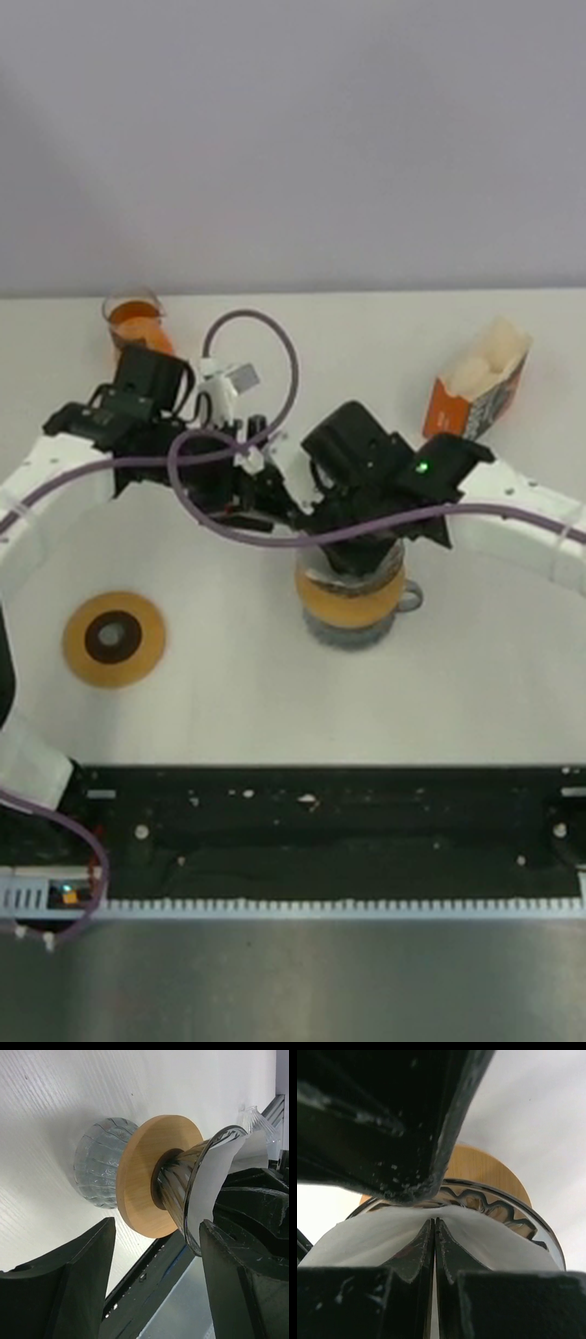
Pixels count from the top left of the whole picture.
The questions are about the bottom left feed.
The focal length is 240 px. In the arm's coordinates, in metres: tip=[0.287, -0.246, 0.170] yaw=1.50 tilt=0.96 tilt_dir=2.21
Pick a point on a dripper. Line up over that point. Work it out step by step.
Dripper: pixel (190, 1188)
Spot straight below the gripper: (52, 1183)
Gap right in the picture: about 0.025 m
Gap up in the picture: about 0.020 m (measured in the arm's xy plane; from this camera angle, the point appears below the landing spot)
Picture right, in the arm's axes = (cos(yaw), sin(yaw)) = (cos(1.50), sin(1.50)) = (0.071, 0.997)
Picture up, in the arm's axes = (-sin(yaw), cos(yaw)) = (-0.997, 0.071)
Move = gap right * picture right + gap up * picture up = 0.025 * (0.071, 0.997) + 0.020 * (-0.997, 0.071) = (-0.018, 0.026) m
Goal = tip + move = (0.287, -0.246) + (-0.018, 0.026) = (0.269, -0.220) m
Distance to move = sqrt((-0.018)^2 + 0.026^2) = 0.032 m
Already lined up (within 0.02 m)? 0.032 >= 0.02, so no
